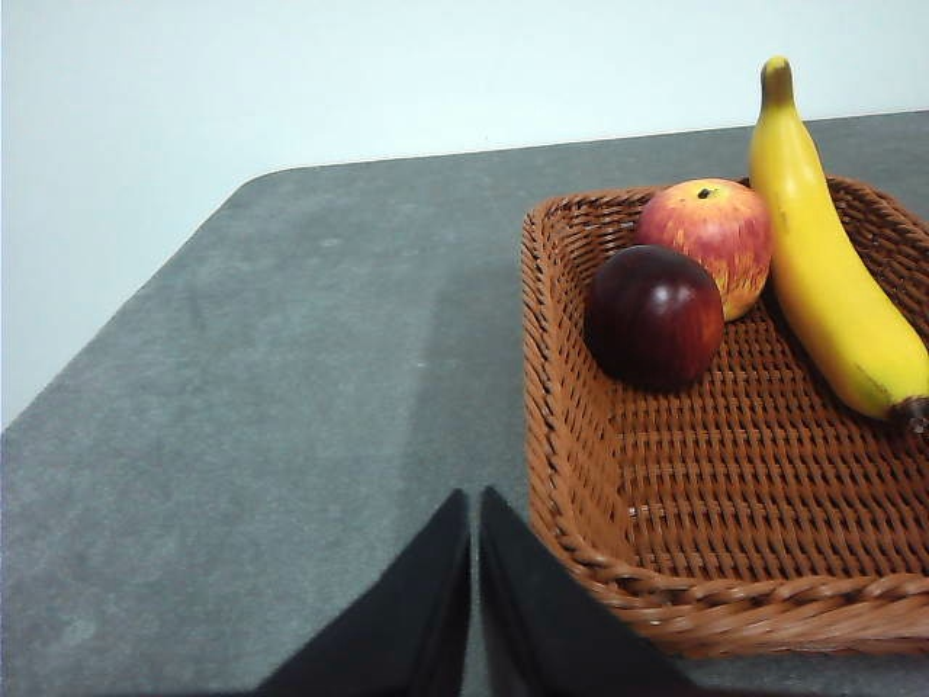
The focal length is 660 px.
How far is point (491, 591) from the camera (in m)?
0.10
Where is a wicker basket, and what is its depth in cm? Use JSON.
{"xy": [582, 537], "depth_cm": 18.5}
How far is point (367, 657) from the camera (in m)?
0.07
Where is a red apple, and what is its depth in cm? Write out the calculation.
Location: (707, 240)
Edges: (665, 188), (766, 280)
Size in the image = sqrt((766 - 665)^2 + (280 - 188)^2) = 137 px
True size ≈ 7.0 cm
Distance = focal length * true size / size in the image = 660 * 7.0 / 137 = 33.7 cm
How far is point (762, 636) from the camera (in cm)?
16.0
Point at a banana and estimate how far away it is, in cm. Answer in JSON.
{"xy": [828, 276], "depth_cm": 31.1}
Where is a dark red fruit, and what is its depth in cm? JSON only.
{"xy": [653, 315], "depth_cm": 28.7}
